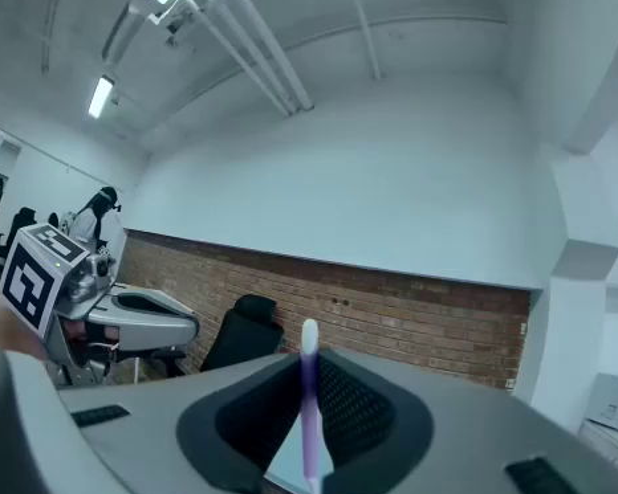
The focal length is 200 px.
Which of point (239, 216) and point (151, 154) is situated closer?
point (239, 216)

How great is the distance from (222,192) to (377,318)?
1698mm

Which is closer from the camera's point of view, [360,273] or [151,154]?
[360,273]

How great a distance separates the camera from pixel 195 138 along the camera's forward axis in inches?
101.43

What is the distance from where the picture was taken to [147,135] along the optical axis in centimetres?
297.2

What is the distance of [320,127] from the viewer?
58.17 inches

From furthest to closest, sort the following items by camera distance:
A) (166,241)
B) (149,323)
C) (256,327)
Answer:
(166,241) > (256,327) > (149,323)

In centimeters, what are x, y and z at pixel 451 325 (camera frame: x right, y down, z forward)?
(74.0, 41.0, 86.8)

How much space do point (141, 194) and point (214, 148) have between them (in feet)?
7.328

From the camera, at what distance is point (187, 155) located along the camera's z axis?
2508 mm

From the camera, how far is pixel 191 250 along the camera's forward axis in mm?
1980

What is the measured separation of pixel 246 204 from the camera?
62.59 inches

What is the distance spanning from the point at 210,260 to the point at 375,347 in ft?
5.225

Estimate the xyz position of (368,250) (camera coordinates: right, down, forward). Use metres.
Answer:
(0.320, 0.022, 1.055)

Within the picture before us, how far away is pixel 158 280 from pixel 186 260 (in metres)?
0.636

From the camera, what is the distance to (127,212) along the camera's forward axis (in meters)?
3.208

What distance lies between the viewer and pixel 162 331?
0.478 feet
